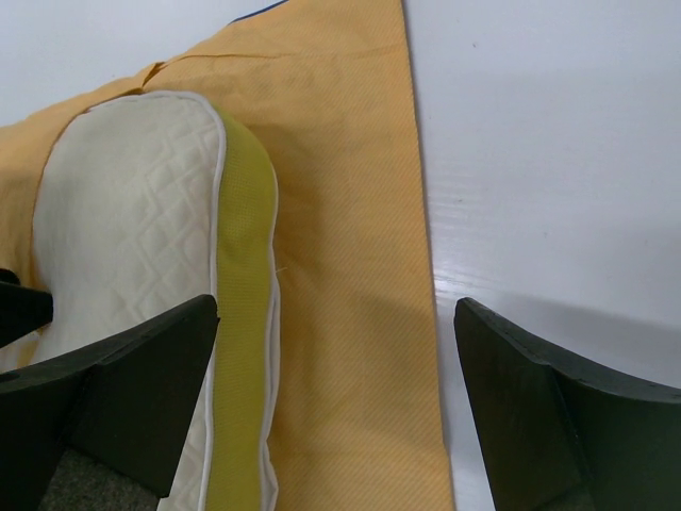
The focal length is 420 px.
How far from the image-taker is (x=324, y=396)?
0.765ft

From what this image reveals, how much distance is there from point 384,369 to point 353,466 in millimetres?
54

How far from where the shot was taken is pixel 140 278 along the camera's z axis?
0.180 m

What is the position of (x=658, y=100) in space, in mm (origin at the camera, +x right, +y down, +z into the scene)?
(140, -69, 185)

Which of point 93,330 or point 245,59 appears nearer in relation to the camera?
point 93,330

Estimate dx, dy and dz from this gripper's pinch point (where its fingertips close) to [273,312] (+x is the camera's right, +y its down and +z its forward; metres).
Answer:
(-0.031, 0.011, 0.070)

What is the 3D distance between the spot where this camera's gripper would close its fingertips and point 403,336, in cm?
8.5

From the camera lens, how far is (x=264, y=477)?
21.1 centimetres

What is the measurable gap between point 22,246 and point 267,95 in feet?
0.521

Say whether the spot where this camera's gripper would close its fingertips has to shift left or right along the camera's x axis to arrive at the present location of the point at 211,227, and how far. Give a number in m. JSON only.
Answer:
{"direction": "left", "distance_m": 0.052}

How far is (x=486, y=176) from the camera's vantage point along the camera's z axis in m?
0.213

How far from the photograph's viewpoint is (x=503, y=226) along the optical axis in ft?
0.682

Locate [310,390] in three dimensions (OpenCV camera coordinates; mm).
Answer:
(-20, 76, 237)

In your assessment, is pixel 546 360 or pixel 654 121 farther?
pixel 654 121

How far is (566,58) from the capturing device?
200mm

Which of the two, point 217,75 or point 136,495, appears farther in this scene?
point 217,75

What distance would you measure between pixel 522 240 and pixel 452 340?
61 millimetres

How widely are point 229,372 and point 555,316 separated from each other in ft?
0.501

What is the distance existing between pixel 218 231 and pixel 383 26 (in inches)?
5.97

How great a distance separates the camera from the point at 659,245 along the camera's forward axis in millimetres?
182

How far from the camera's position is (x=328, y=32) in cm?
25.0

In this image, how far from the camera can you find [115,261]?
0.186 m

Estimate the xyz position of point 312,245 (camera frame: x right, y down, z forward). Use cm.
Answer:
(-1.9, -0.5, 24.6)

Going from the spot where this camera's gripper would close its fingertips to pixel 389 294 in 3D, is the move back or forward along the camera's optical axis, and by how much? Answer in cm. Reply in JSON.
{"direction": "forward", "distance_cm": 7.8}

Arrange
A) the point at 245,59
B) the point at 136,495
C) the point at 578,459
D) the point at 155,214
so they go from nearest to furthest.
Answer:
the point at 578,459
the point at 136,495
the point at 155,214
the point at 245,59

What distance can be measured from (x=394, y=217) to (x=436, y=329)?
0.208 ft

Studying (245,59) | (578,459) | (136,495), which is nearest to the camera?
(578,459)
